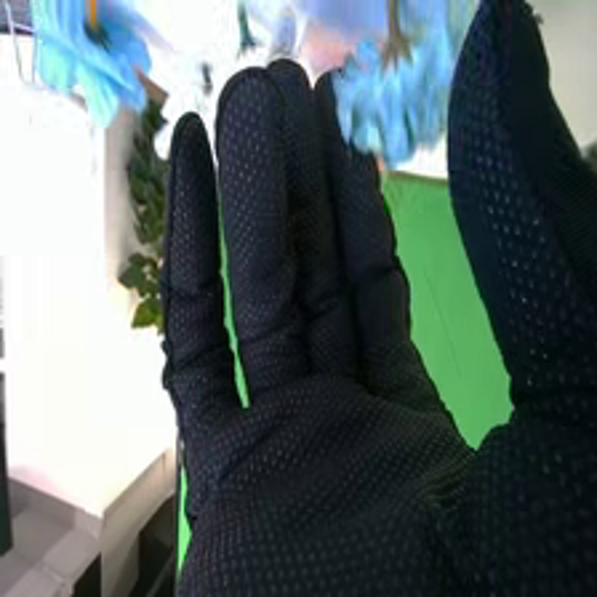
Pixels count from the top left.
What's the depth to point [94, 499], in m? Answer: Close to 3.052 m.
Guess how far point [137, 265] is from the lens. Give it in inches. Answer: Point [137, 265] sits about 121.2 in away.
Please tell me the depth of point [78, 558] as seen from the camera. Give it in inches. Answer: It's about 115.4 in away.
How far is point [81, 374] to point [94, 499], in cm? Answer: 74.4 cm
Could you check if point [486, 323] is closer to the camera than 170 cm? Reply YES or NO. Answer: YES
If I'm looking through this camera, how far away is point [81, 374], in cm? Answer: Around 295.8 cm.
